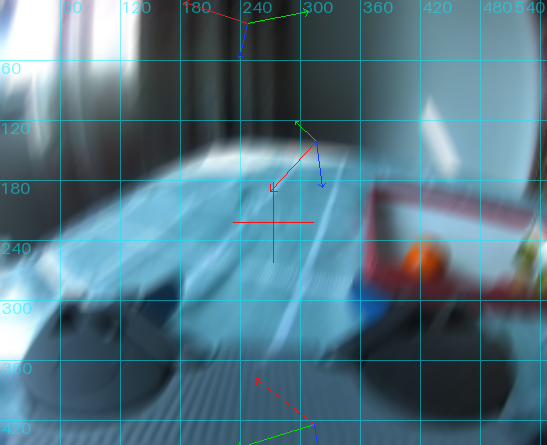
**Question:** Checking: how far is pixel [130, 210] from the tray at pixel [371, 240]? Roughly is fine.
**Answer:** 31 centimeters

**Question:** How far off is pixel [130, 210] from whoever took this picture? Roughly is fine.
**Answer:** 33 centimeters

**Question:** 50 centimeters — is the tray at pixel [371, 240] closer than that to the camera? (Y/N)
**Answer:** Y

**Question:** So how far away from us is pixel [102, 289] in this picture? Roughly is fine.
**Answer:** 19 centimeters

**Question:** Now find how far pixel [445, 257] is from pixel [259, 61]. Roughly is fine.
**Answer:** 113 centimeters

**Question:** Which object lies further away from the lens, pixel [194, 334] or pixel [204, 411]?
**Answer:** pixel [194, 334]

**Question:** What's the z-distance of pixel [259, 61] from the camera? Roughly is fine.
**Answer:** 101 centimeters

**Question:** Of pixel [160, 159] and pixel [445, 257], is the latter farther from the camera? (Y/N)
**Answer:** N

